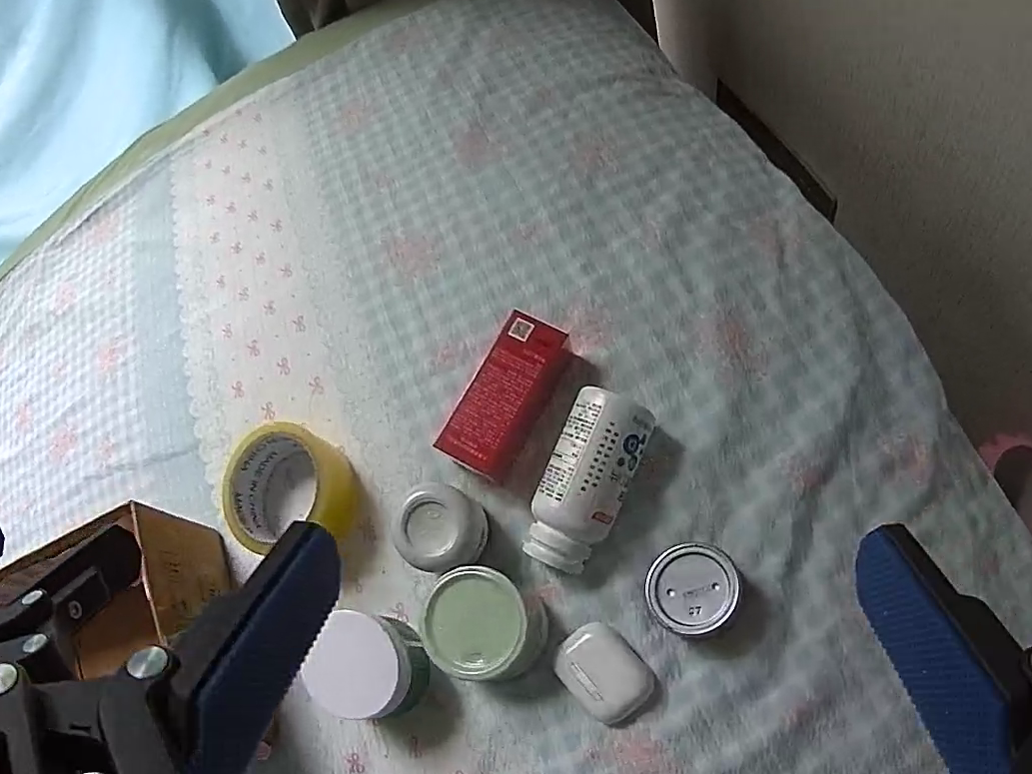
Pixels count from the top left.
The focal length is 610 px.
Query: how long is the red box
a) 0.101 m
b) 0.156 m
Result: a
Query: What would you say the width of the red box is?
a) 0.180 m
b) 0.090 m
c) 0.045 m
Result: c
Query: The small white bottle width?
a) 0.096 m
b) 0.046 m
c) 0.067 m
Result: b
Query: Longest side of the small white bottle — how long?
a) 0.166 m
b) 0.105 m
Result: b
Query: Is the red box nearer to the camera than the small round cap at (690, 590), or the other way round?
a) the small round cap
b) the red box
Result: a
